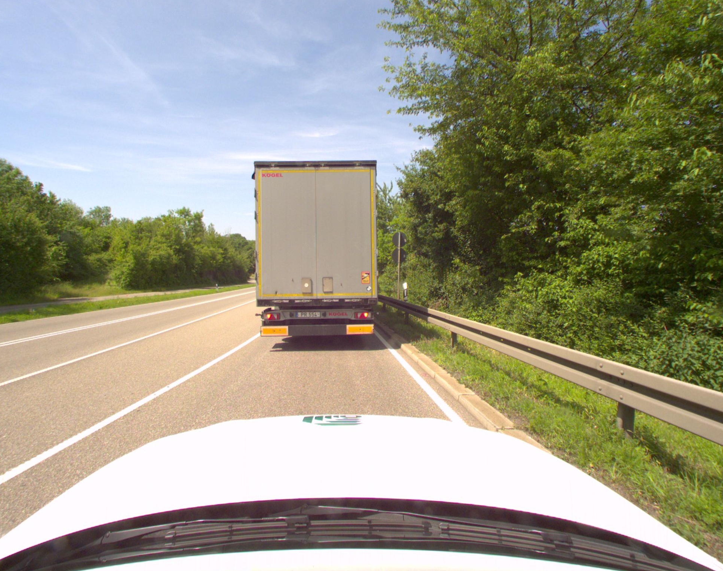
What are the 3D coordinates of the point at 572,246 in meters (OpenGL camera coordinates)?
(4.66, 0.86, -8.61)

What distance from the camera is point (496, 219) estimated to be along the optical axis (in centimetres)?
1211

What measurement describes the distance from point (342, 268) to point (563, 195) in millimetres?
5032

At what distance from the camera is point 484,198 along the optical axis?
11.0 metres

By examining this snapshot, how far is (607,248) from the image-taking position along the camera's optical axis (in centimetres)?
688

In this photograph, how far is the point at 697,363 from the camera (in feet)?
15.7

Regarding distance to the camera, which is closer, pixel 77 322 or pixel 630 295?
pixel 630 295

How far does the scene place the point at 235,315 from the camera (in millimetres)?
15024

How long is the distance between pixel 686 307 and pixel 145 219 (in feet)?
260

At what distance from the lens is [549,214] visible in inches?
339

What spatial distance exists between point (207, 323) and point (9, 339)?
5.24m

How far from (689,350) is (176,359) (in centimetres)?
779

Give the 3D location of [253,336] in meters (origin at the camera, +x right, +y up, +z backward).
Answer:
(-2.91, -1.34, -9.39)

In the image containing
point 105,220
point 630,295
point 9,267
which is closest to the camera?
point 630,295

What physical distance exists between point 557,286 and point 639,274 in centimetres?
165

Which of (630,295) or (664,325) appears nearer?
(664,325)

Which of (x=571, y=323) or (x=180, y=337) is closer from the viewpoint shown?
(x=571, y=323)

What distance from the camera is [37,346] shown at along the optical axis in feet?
25.4

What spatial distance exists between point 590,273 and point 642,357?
2.24m

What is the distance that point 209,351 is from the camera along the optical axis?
24.4ft

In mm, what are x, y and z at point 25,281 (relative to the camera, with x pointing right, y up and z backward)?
(-24880, 316, -24414)

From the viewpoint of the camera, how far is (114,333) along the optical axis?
977 cm

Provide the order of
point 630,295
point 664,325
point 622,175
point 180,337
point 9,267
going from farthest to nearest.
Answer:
point 9,267
point 180,337
point 630,295
point 664,325
point 622,175
